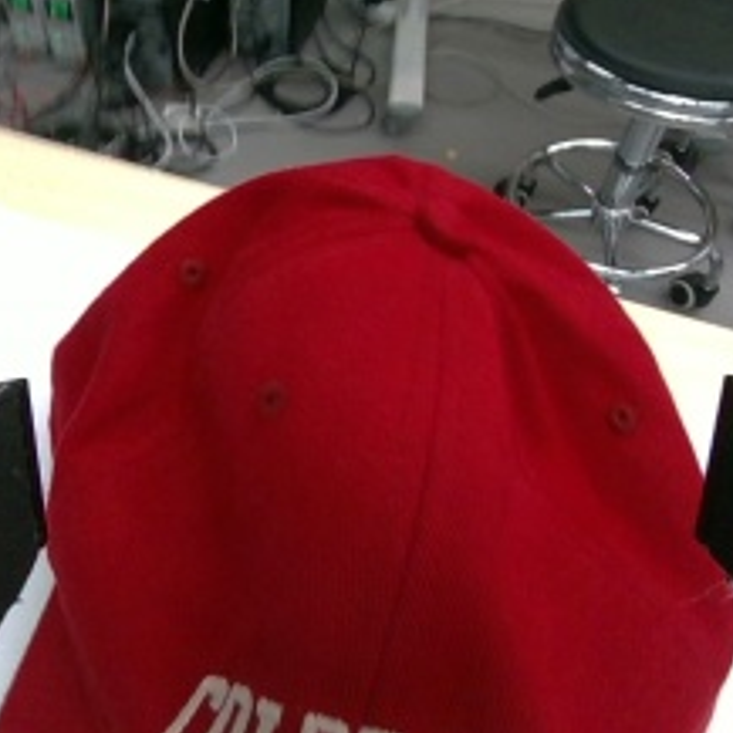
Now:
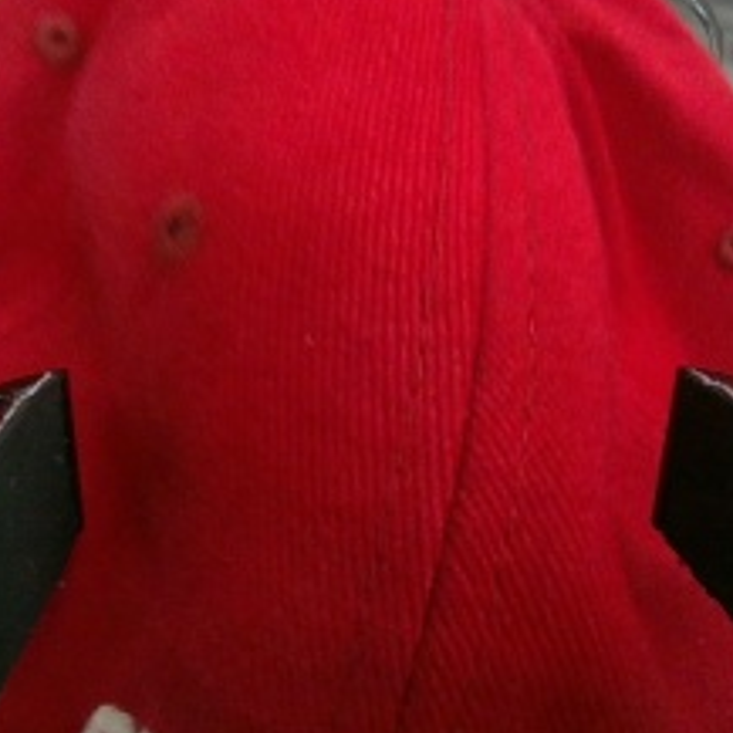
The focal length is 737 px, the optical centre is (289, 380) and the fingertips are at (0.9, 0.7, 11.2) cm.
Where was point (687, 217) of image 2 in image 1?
[589, 398]
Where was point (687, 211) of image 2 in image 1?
[589, 394]
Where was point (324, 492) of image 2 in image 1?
[344, 539]
